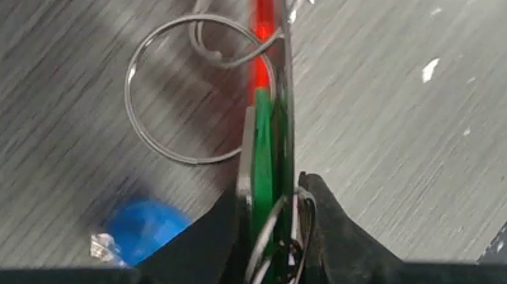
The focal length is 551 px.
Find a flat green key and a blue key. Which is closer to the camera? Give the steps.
Flat green key: pixel (263, 151), depth ≈ 13.5 cm
Blue key: pixel (140, 227), depth ≈ 16.5 cm
Compare the depths: 13.5 < 16.5
Closer: flat green key
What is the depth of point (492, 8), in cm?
24.7
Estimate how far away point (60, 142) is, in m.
0.142
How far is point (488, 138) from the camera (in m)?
0.301
